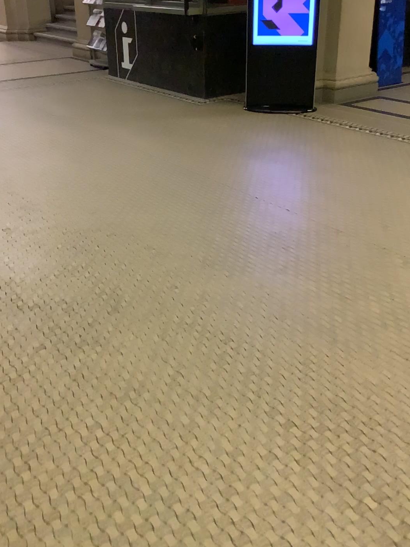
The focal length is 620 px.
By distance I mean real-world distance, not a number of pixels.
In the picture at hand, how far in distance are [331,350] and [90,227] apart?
6.04ft

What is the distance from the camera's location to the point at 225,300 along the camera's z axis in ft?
9.83

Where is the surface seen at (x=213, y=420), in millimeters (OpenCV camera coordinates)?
(30, 520, 2206)

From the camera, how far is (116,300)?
9.85 ft

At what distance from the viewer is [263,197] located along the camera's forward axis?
4268mm

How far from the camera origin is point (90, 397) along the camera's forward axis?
2.33m

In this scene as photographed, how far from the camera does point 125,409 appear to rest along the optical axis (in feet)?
7.44

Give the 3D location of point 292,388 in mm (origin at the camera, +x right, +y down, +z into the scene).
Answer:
(332, 436, 2373)

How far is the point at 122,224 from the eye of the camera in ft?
12.7

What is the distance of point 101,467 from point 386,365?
1193mm

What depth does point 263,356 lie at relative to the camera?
2572mm

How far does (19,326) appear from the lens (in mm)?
2787

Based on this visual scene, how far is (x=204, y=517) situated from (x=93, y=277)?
1.68 m

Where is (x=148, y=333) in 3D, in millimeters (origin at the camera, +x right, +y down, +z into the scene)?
(-247, 262, 2738)

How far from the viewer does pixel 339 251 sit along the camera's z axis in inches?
138

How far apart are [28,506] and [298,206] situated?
2783 millimetres
